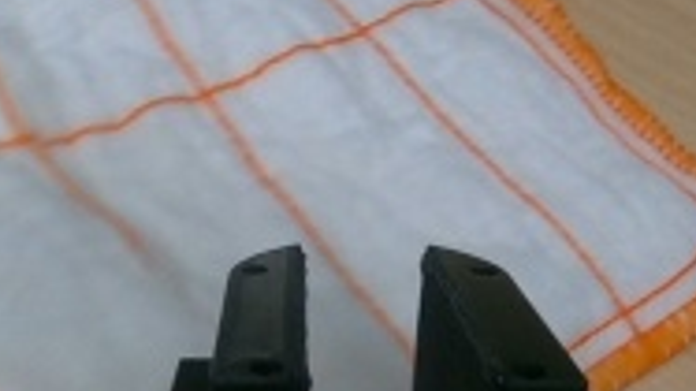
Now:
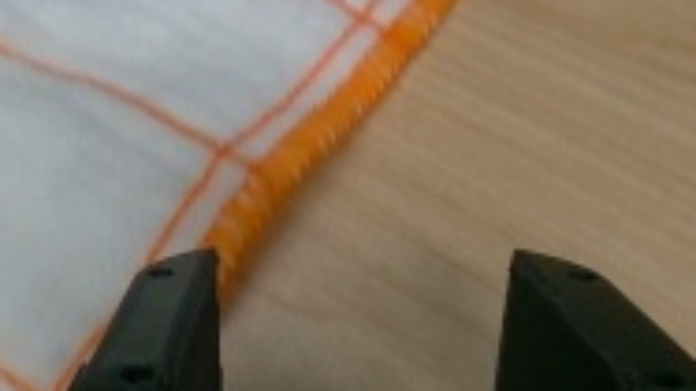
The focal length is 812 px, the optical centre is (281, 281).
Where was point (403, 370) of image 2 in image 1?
out of view
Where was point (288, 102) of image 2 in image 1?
hidden
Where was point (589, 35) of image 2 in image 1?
out of view
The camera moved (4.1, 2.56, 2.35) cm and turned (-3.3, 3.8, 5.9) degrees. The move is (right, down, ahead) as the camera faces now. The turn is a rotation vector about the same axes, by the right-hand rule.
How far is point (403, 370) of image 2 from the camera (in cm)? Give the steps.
In image 1: out of view, so can't triangulate
Estimated depth ≈ 12.2 cm
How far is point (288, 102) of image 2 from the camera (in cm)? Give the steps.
In image 1: hidden, so can't triangulate
Estimated depth ≈ 14.1 cm
